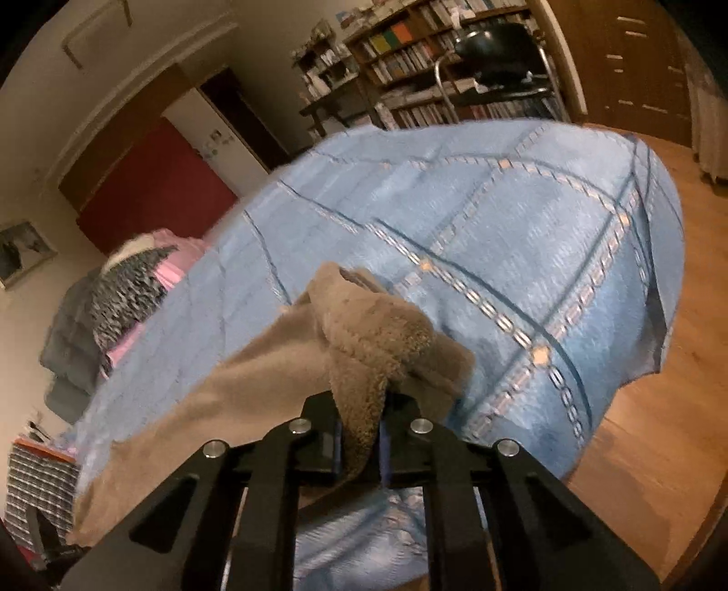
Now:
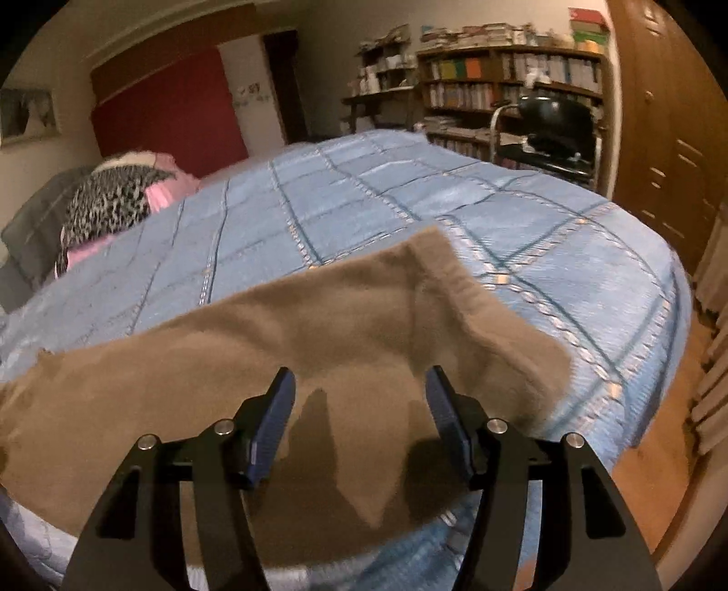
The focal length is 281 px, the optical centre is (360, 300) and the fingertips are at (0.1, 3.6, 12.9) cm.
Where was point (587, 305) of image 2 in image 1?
[509, 266]
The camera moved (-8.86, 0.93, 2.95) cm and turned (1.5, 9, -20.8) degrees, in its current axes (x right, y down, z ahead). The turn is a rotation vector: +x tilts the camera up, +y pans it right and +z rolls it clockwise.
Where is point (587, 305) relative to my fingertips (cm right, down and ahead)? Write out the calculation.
In image 1: (509, 266)
Lens distortion: too large to triangulate
Depth by eye ≈ 15.1 cm
Right of the camera ≈ 16.1 cm
Down from the camera ≈ 0.3 cm
Offset = (right, down, depth) - fingertips = (16.1, 0.3, 15.1) - (0.1, 3.6, 12.9) = (16.0, -3.3, 2.2) cm
If I closed now, would that point be between the fingertips? no
